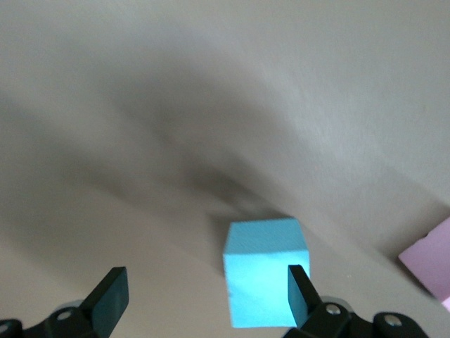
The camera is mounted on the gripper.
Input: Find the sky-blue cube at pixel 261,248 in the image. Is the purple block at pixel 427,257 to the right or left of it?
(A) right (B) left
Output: (A)
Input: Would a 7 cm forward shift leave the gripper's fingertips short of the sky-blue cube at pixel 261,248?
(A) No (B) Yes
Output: (A)
